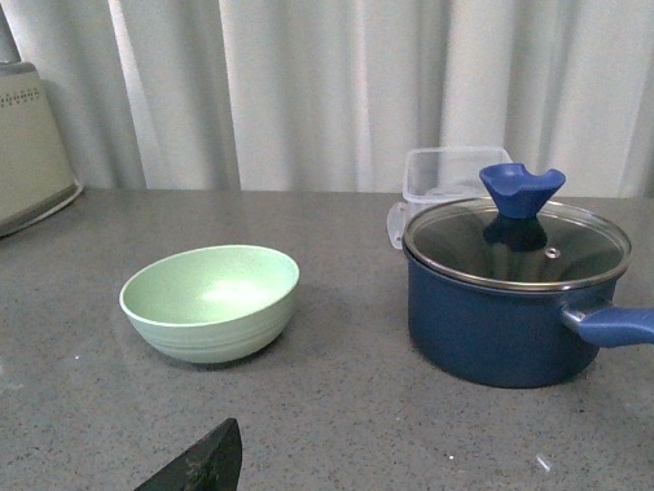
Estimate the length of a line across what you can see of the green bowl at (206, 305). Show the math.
Actual span ~ 12.5 cm
Opposite edges: (121, 303), (294, 303)
Span in the image = 294 - 121 = 173 px
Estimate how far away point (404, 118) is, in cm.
71.1
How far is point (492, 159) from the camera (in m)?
0.714
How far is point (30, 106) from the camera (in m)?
0.652
